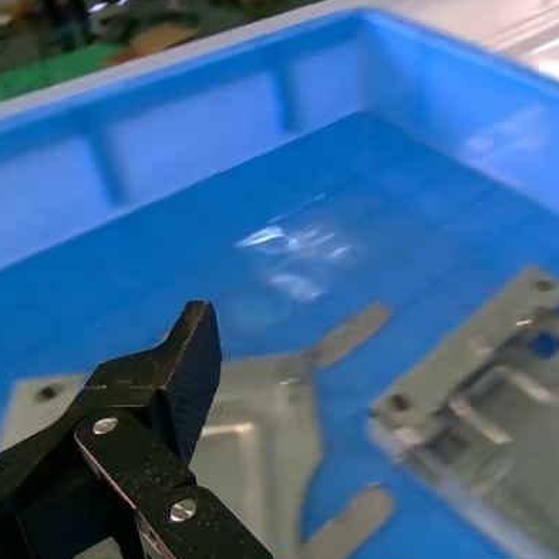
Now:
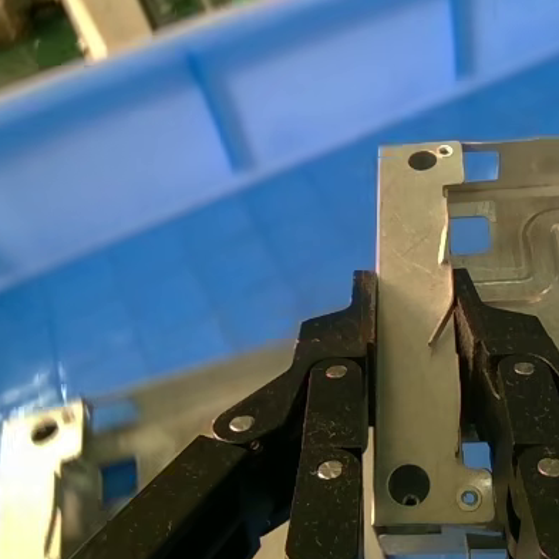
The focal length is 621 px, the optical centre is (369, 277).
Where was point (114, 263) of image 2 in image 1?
out of view
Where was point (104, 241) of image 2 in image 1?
out of view
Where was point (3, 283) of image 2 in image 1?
out of view
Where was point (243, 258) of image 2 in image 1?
out of view
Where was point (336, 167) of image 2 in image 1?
out of view
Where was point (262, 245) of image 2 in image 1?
out of view
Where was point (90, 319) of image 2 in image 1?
out of view
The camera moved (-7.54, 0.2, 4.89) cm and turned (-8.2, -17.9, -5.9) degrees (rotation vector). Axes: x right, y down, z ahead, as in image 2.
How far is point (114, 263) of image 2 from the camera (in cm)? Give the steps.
Same point in image 1: out of view, so can't triangulate
Depth: about 32.1 cm
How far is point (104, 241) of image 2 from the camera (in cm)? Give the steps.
Same point in image 1: out of view, so can't triangulate
Depth: about 32.9 cm
